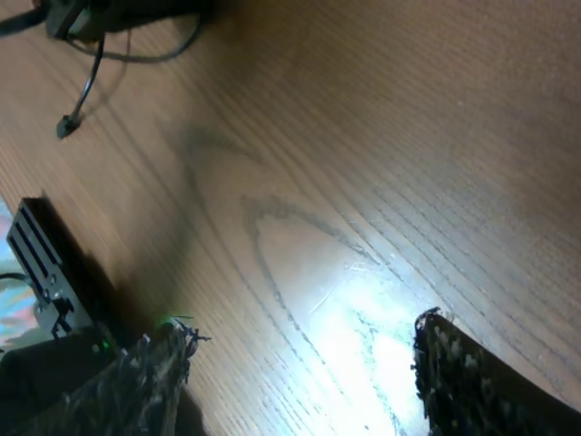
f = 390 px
Query: Looking from the camera, how much further away is the spot at (x=172, y=325) than the spot at (x=347, y=142)? Reply in plain English.
Result: Around 8.0 cm, I think.
Query: Looking at this photo, is the spot at (x=111, y=144) or the spot at (x=272, y=284) farther from where the picture was taken? Reply in plain English.
Result: Probably the spot at (x=111, y=144).
Query: Taking 17 cm as the threshold, is the spot at (x=400, y=165) beyond it from the camera? (Y/N)
Result: Y
